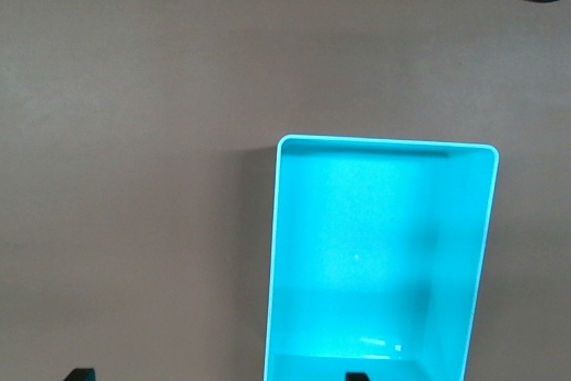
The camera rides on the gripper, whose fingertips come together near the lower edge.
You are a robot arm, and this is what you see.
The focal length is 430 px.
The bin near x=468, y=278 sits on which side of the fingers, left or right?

right

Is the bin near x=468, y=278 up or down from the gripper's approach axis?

down

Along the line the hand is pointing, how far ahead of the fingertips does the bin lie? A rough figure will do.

33cm

